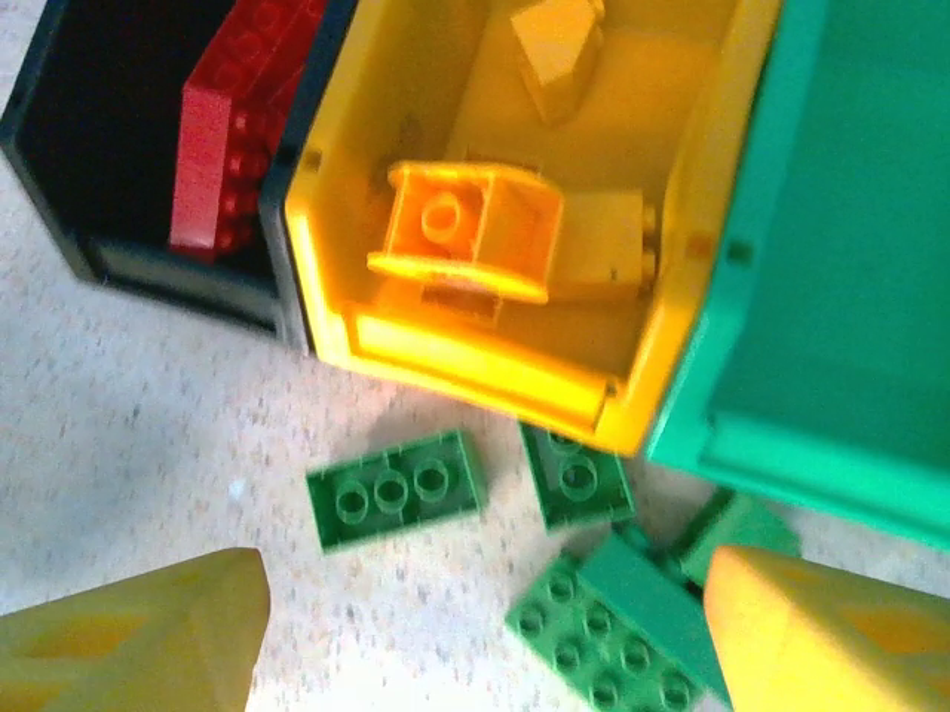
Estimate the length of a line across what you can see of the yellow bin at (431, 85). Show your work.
Actual size ≈ 12.1 cm
Edges: (312, 126), (718, 231)
Size in the image = √((718 − 312)² + (231 − 126)²) = 419 px
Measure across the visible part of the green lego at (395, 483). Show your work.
Actual size ≈ 3.0 cm
Edges: (386, 450), (408, 529)
Size in the image = √((408 − 386)² + (529 − 450)²) = 82 px
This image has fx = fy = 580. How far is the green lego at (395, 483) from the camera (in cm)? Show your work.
Depth = focal length × actual size ÷ size in the image = 580 × 3.0 ÷ 82 = 21.2 cm
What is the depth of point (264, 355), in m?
0.258
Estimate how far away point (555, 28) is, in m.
0.213
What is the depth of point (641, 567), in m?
0.185
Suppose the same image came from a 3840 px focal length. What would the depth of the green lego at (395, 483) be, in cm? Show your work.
Depth = focal length × actual size ÷ size in the image = 3840 × 3.0 ÷ 82 = 140.5 cm
